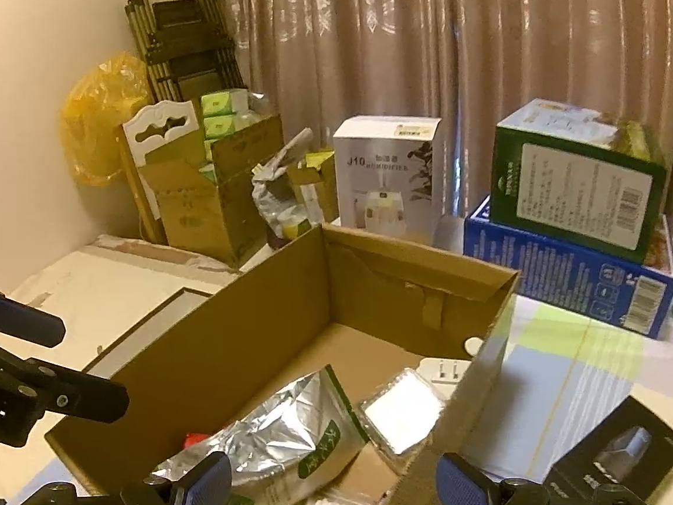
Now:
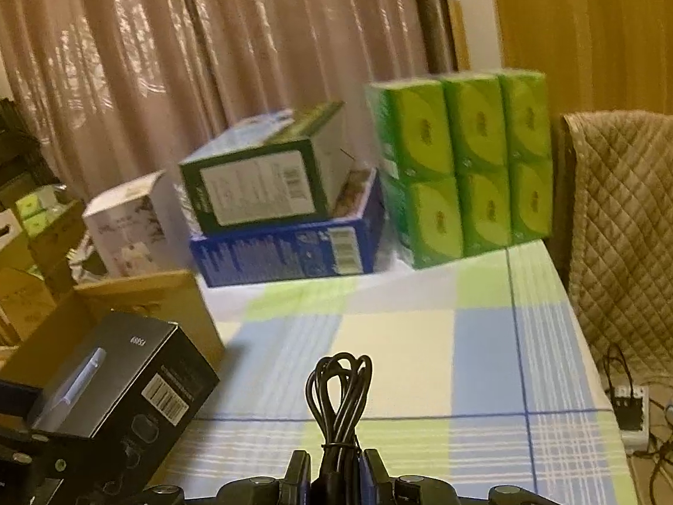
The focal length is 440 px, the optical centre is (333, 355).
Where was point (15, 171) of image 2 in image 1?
[203, 65]
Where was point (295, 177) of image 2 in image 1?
[633, 203]
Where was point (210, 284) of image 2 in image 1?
hidden
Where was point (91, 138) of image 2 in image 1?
[298, 56]
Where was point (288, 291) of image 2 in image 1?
[568, 324]
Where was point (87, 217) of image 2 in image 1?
[336, 138]
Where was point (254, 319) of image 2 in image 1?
[533, 347]
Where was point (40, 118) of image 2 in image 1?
[243, 20]
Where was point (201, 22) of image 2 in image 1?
out of view
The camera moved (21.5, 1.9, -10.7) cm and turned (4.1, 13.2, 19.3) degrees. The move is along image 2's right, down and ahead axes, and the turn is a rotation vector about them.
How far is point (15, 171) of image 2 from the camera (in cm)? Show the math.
In image 1: (203, 65)
Lens distortion: too large to triangulate
Depth ≈ 150.0 cm
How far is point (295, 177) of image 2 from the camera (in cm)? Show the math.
In image 1: (633, 203)
Lens distortion: too large to triangulate
Depth ≈ 54.9 cm
